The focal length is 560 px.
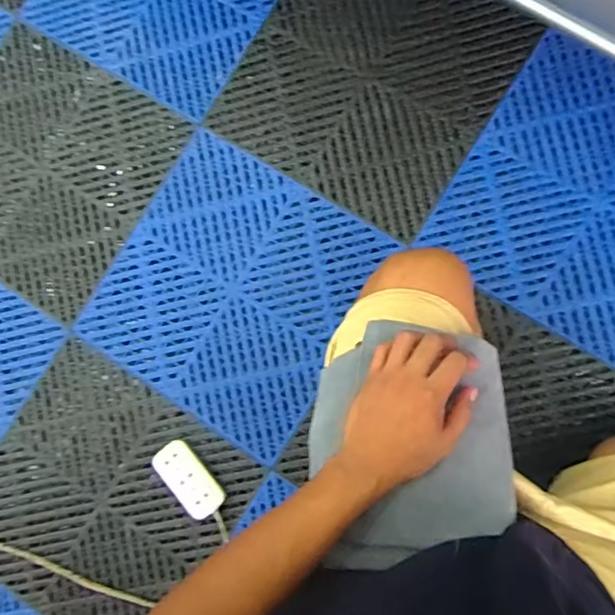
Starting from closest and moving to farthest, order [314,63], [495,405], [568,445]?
[495,405], [568,445], [314,63]

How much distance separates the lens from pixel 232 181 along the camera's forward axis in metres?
0.907

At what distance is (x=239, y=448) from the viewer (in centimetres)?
86.6

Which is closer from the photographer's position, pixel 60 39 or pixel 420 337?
pixel 420 337

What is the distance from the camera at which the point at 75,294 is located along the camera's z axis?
0.928 m

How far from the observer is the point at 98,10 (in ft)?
3.155

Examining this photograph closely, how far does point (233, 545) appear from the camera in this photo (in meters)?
0.461

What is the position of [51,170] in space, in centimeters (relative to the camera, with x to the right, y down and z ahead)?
(-43.3, -23.1, 95.6)

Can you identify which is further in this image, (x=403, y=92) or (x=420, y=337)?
(x=403, y=92)

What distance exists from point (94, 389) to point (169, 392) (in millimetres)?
129

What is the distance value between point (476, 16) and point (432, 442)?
2.290 feet

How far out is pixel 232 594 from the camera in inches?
17.11

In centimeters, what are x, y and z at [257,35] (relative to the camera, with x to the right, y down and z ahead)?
(-8.2, -44.6, 92.4)

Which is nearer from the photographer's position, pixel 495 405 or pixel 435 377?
pixel 435 377

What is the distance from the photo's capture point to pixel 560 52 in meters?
0.845

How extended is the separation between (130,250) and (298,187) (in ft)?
0.965

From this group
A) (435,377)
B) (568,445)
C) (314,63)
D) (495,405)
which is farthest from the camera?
(314,63)

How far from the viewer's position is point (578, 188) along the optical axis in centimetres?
82.9

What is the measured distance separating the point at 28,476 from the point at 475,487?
72.5 cm

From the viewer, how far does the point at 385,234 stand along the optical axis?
2.832 feet

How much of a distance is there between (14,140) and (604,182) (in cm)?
95.1

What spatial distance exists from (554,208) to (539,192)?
31mm

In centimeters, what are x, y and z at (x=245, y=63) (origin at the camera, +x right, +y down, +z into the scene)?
(-10.1, -40.1, 92.6)
